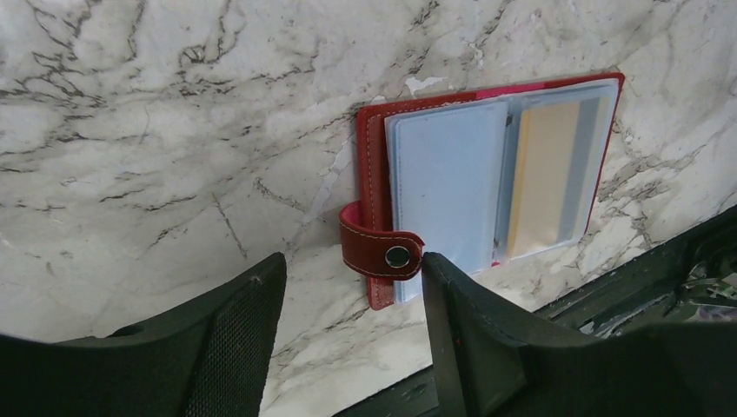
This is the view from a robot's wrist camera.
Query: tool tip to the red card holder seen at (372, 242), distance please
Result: 1.0 centimeters.
